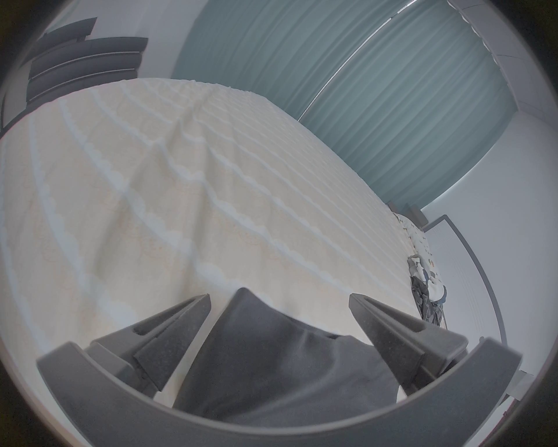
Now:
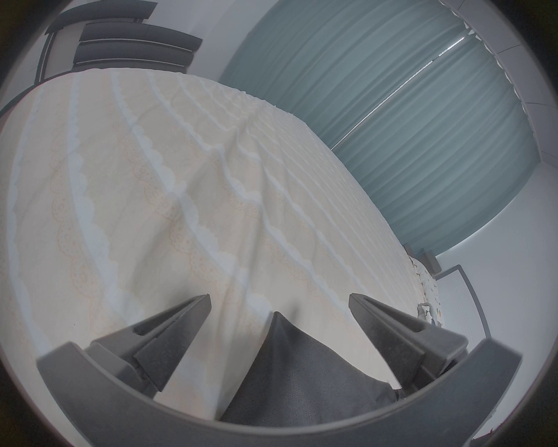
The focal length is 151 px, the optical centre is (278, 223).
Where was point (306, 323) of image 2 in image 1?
[264, 286]
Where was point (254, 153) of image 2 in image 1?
[200, 137]
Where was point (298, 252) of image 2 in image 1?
[250, 220]
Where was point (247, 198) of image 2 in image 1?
[191, 179]
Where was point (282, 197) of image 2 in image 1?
[232, 172]
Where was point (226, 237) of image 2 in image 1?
[172, 217]
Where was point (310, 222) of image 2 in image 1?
[265, 191]
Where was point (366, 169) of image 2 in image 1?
[337, 133]
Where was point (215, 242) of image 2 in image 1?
[161, 223]
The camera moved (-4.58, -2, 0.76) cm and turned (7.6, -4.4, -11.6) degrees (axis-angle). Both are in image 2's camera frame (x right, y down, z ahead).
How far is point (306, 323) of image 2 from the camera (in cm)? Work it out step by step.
In image 1: (264, 286)
Lens distortion: too large to triangulate
Estimated depth ≈ 13.4 cm
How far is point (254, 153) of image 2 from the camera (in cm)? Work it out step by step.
In image 1: (200, 137)
Lens distortion: too large to triangulate
Estimated depth ≈ 23.5 cm
